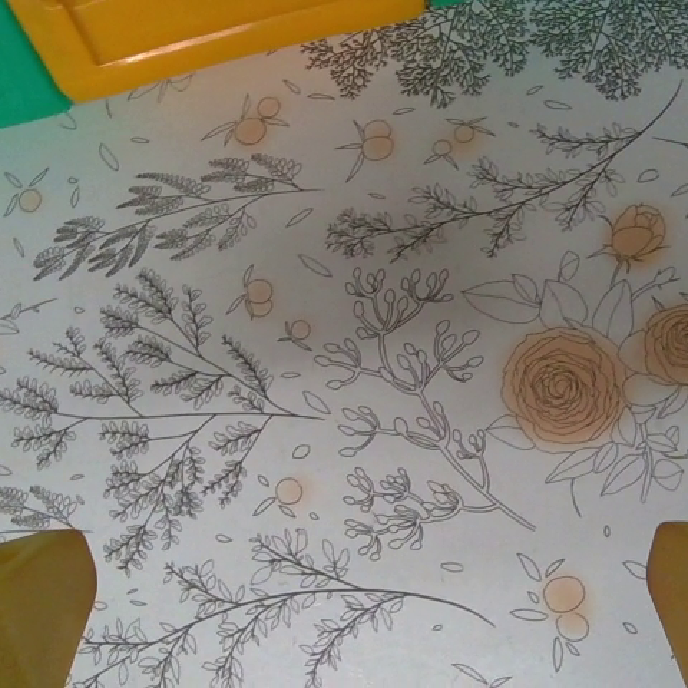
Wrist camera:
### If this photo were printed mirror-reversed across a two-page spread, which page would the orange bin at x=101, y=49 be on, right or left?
right

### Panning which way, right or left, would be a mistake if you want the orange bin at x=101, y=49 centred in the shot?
right

